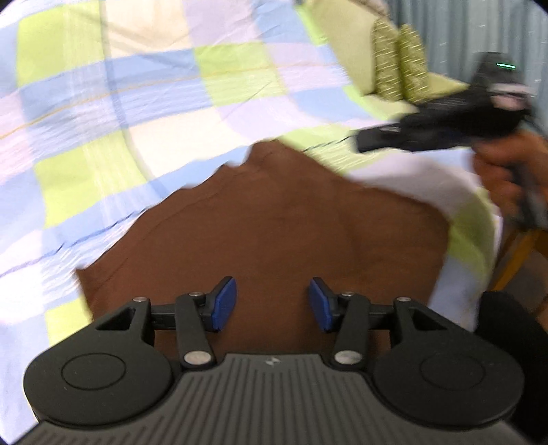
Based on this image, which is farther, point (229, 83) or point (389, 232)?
point (229, 83)

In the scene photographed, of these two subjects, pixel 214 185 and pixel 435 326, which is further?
pixel 214 185

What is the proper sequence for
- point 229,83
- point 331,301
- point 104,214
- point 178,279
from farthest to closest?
point 229,83 > point 104,214 > point 178,279 > point 331,301

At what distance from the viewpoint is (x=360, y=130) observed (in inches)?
9.17

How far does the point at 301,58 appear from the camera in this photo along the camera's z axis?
1.718 feet

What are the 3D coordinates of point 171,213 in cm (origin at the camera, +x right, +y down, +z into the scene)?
(-8.4, -0.8, 19.7)

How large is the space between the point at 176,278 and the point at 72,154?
12.52 inches

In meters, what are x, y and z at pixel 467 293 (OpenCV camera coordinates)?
(0.165, 0.060, 0.166)

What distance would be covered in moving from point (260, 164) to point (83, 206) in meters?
0.243

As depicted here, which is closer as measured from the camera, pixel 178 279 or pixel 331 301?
pixel 331 301

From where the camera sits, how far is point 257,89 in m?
0.477

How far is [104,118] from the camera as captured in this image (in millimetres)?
326

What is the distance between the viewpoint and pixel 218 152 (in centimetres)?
37.3

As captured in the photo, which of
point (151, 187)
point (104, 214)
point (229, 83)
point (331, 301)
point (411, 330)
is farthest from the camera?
point (229, 83)

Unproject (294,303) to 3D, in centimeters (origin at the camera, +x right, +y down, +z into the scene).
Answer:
(1.3, 5.2, 15.9)

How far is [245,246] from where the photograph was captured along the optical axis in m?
0.192

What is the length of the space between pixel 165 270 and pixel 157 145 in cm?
27.6

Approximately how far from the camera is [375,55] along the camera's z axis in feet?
2.558

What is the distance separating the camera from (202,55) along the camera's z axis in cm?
41.3

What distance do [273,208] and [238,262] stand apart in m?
0.058

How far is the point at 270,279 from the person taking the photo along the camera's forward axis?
0.174 metres

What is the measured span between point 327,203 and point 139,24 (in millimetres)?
470

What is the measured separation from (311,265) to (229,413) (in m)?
0.144
